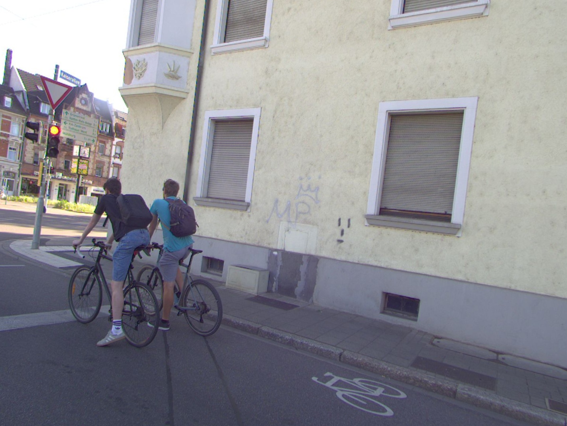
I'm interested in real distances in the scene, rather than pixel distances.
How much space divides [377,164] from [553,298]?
317 cm

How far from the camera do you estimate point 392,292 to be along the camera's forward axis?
6504 mm

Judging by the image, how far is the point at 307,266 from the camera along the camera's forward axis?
24.0ft

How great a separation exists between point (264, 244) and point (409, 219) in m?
2.88

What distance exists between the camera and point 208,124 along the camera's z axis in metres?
8.86

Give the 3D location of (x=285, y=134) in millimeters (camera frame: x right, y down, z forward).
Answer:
(45, -1482, 7803)

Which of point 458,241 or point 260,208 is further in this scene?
point 260,208

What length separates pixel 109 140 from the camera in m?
65.4

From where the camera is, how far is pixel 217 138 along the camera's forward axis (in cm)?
891

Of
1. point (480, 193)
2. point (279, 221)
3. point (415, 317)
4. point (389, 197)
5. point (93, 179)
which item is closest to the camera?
point (480, 193)

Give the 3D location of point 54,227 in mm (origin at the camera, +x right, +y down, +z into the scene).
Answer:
(-10250, 613, 17273)

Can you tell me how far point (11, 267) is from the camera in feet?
24.8

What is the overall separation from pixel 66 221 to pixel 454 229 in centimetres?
2148

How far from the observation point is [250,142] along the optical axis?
27.7 feet

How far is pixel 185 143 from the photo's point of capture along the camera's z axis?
9.19 m

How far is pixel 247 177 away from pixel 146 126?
136 inches

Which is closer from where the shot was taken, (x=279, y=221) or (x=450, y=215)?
(x=450, y=215)

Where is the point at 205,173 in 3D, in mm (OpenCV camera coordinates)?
(-1774, -867, 8862)

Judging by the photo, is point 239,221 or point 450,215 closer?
point 450,215

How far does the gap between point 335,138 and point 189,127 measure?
12.3 ft

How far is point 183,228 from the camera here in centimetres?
488

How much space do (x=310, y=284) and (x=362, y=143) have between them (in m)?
2.63

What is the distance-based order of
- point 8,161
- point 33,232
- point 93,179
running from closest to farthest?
point 33,232
point 8,161
point 93,179
